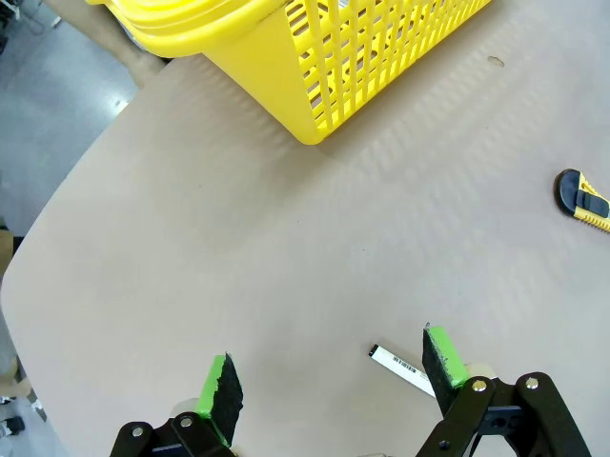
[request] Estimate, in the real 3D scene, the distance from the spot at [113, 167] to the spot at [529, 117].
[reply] It comes to 38.5 cm.
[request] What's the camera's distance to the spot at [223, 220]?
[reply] The spot at [223, 220] sits about 27.1 cm away.
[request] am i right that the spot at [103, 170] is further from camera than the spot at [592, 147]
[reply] Yes.
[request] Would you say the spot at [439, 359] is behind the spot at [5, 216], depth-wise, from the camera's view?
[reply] No.
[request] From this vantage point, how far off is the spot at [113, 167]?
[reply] The camera is 30.4 cm from the spot at [113, 167].
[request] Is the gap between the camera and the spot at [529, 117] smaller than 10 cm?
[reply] No.
